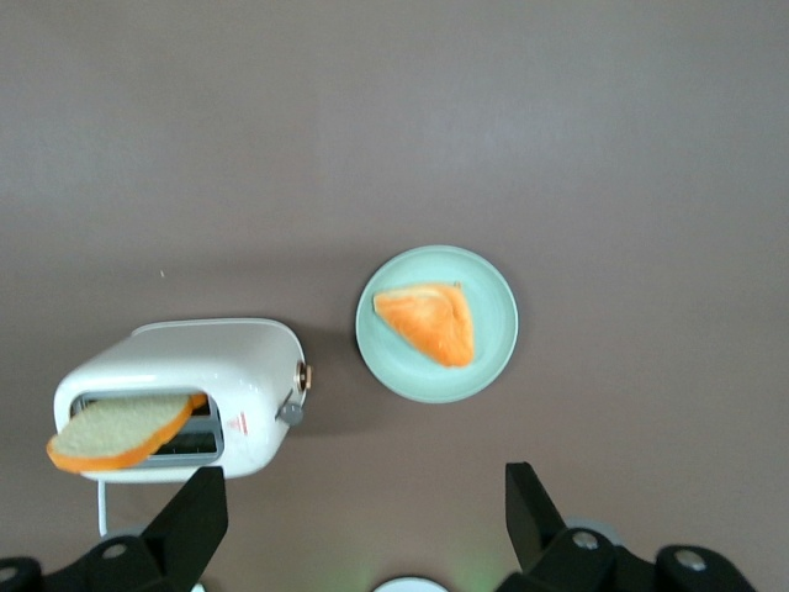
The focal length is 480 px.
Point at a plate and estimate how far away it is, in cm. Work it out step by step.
Pixel: (407, 370)
Edges: (356, 324), (517, 324)
Apparent span = 517 - 356 = 161 px
Physical span ≈ 20.0 cm
Depth = focal length · physical span / apparent span = 480 · 20.0 / 161 = 59.6 cm
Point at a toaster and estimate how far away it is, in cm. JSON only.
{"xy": [250, 369], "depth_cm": 47.6}
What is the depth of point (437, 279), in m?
0.591
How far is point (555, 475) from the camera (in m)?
0.658
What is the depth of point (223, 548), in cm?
69.2
